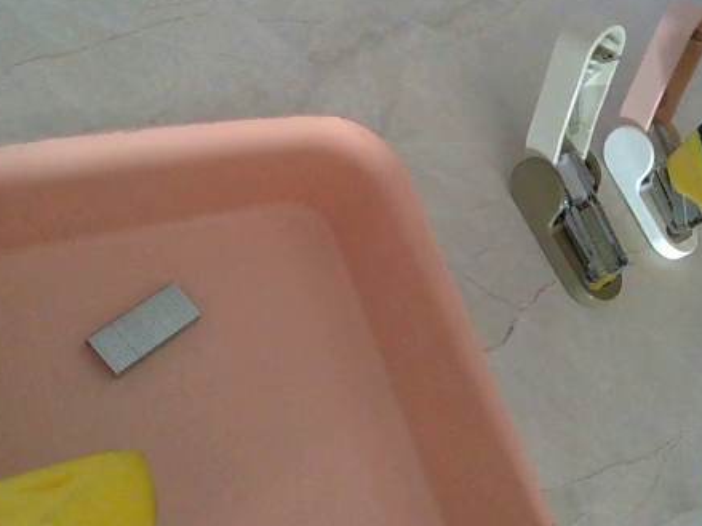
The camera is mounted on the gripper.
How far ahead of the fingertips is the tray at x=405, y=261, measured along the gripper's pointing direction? Approximately 9.6 cm
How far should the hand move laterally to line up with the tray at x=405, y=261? Left 0.7 cm
